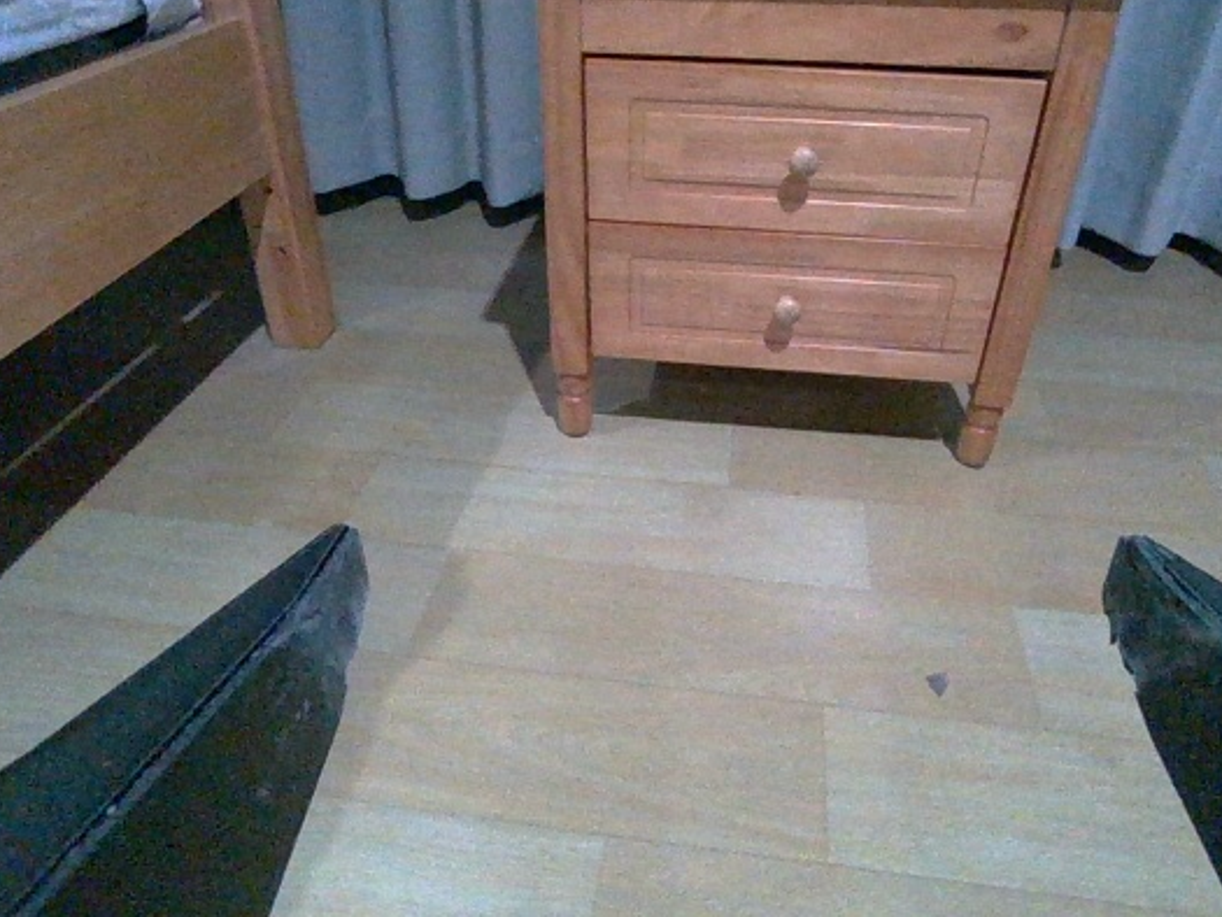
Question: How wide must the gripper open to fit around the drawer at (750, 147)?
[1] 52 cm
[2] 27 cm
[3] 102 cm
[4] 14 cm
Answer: 4

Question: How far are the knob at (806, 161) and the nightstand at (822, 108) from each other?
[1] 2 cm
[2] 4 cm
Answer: 2

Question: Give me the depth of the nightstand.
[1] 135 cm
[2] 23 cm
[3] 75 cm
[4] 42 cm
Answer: 3

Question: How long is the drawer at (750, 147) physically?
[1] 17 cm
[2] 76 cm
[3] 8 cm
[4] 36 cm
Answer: 4

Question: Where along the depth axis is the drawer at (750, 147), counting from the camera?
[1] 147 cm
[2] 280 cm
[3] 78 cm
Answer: 3

